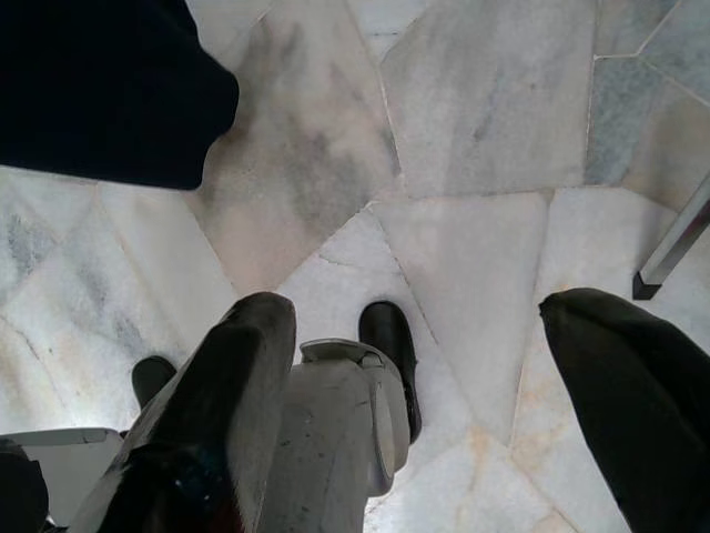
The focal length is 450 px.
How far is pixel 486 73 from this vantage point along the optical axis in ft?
1.951

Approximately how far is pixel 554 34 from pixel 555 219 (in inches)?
9.46

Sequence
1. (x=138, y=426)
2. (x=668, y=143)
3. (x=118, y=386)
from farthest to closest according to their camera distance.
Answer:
(x=118, y=386) → (x=668, y=143) → (x=138, y=426)

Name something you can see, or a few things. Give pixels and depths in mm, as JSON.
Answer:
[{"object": "marble floor", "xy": [466, 143], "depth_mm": 602}]

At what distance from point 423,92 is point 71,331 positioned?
0.644m

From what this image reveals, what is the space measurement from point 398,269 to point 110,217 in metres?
0.445

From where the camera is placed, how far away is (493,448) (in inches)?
24.03

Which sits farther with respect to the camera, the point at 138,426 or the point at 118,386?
the point at 118,386

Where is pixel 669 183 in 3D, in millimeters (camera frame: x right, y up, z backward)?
(404, 95, -574)

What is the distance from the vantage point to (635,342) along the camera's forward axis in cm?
7.0

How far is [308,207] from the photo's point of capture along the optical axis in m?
0.635

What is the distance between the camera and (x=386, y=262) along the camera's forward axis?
62.1cm

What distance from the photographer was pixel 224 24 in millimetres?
646

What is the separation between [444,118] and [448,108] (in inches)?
0.57

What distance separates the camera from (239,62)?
645 mm

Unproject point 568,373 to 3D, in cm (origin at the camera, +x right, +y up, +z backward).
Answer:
(4.4, -2.4, -9.3)

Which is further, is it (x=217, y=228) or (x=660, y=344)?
(x=217, y=228)

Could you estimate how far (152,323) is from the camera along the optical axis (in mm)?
672
